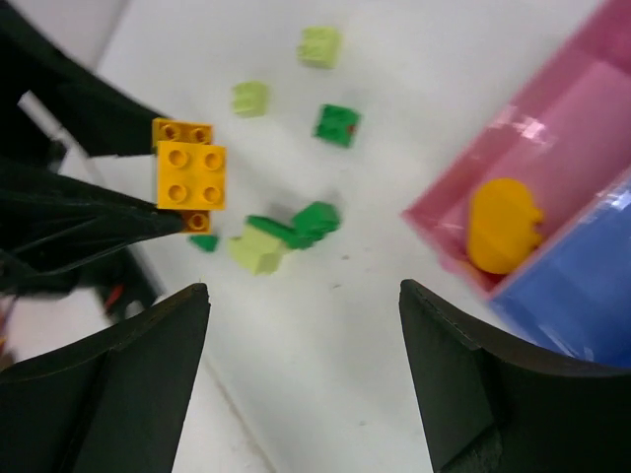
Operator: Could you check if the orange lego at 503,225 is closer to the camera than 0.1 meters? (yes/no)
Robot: no
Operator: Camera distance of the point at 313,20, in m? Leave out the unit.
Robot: 0.388
